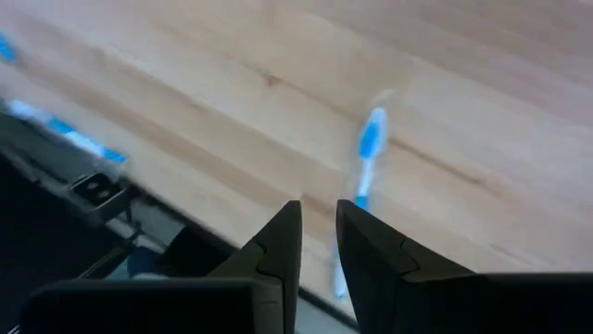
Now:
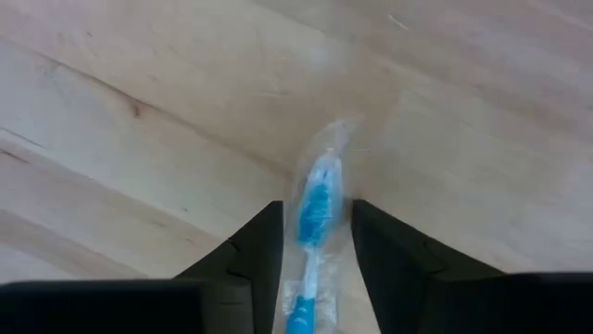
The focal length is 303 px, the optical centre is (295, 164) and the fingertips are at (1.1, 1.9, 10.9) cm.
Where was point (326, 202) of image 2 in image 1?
[377, 137]
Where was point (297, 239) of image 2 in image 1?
[358, 154]
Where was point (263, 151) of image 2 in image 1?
[340, 105]
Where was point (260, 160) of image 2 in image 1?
[338, 110]
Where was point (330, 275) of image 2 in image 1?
[376, 175]
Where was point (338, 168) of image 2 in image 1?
[384, 116]
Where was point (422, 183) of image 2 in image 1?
[432, 124]
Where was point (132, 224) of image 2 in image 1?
[259, 149]
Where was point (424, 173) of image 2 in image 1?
[433, 119]
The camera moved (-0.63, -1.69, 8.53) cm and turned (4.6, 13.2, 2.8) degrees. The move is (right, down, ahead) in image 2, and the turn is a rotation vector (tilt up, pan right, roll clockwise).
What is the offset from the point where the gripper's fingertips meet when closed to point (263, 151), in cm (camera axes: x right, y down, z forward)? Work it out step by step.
Same point in image 1: (340, 105)
Lens distortion: small
With the camera's turn undone = (340, 105) rotated by (-4.6, -13.2, -2.8) degrees = (267, 130)
Parallax in y = 130 - 151 = -21 px
Pixels from centre = 130 - 164 = -34 px
Depth = (focal length * move down - pixels from centre * move ahead) / parallax = (303 * (-1.69) - (-34) * 8.53) / (-21) = (-512.07 - (-290.02)) / (-21) = -222.05 / (-21) = 10.6 cm
Right of the camera = (x - centre x) * depth / focal length = (263 - 295) * 10.6 / 303 = -1.1 cm
Down from the camera = (y - centre y) * depth / focal length = (151 - 164) * 10.6 / 303 = -0.5 cm
Offset = (right, down, depth) - fingertips = (-1.1, -0.5, 10.6) - (1.1, 1.9, 10.9) = (-2.2, -2.4, -0.3) cm
Would the fingertips close on that exact spot? no
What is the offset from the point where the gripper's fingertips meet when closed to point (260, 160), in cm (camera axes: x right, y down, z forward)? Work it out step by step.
Same point in image 1: (338, 110)
Lens distortion: small
With the camera's turn undone = (338, 110) rotated by (-4.6, -13.2, -2.8) degrees = (266, 135)
Parallax in y = 135 - 160 = -25 px
Pixels from centre = 135 - 164 = -29 px
Depth = (focal length * move down - pixels from centre * move ahead) / parallax = (303 * (-1.69) - (-29) * 8.53) / (-25) = (-512.07 - (-247.37)) / (-25) = -264.7 / (-25) = 10.6 cm
Right of the camera = (x - centre x) * depth / focal length = (260 - 295) * 10.6 / 303 = -1.2 cm
Down from the camera = (y - centre y) * depth / focal length = (160 - 164) * 10.6 / 303 = -0.1 cm
Offset = (right, down, depth) - fingertips = (-1.2, -0.1, 10.6) - (1.1, 1.9, 10.9) = (-2.3, -2.0, -0.3) cm
Would the fingertips close on that exact spot? no
